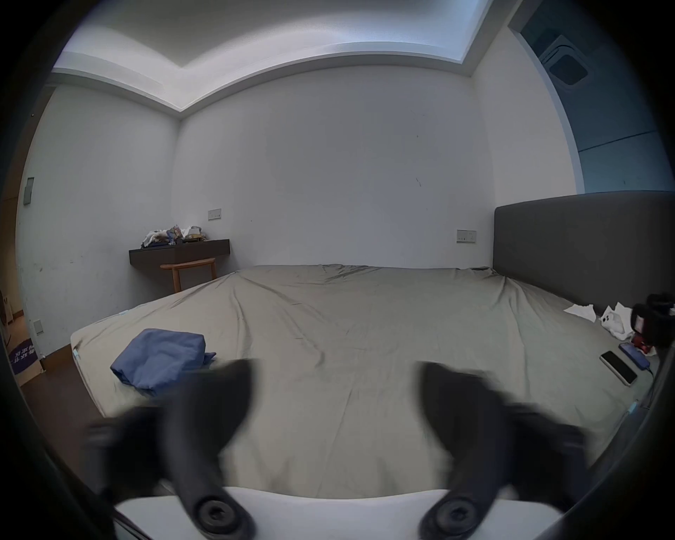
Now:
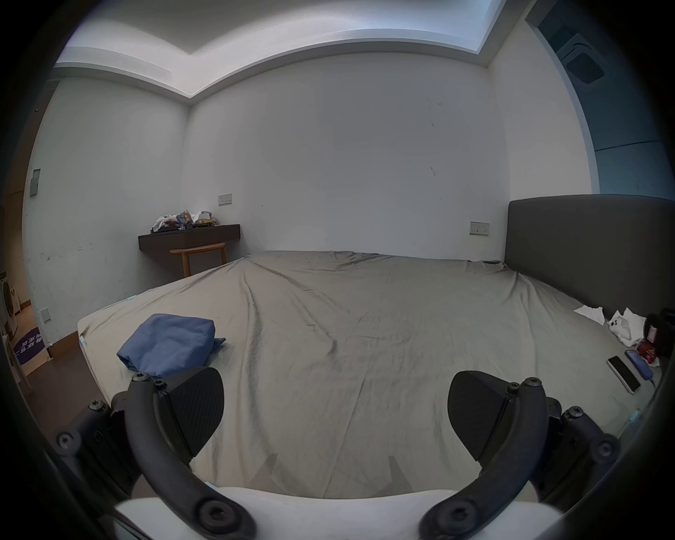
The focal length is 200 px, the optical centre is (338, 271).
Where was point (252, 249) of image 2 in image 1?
[242, 264]
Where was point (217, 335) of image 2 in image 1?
[208, 350]
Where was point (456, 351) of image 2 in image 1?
[444, 358]
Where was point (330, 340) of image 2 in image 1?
[318, 352]
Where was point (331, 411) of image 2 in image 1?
[320, 420]
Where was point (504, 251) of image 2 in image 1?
[492, 257]
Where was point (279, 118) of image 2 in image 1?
[267, 133]
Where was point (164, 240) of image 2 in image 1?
[154, 255]
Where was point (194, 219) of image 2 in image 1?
[184, 234]
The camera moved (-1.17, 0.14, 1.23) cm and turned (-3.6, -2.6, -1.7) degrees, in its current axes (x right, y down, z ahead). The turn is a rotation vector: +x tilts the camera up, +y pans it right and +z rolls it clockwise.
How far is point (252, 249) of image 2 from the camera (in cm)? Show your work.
Match in image 1: (242, 264)
Lens distortion: small
Without the rotation = (242, 264) rotated by (3.6, 2.6, 1.7) degrees = (253, 249)
Parallax in x = 253 − 252 = 1 px, too small to triangulate
Depth by eye ≈ 169.1 cm
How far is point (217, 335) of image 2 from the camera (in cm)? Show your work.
Match in image 1: (208, 350)
Lens distortion: too large to triangulate
Depth by eye ≈ 39.6 cm
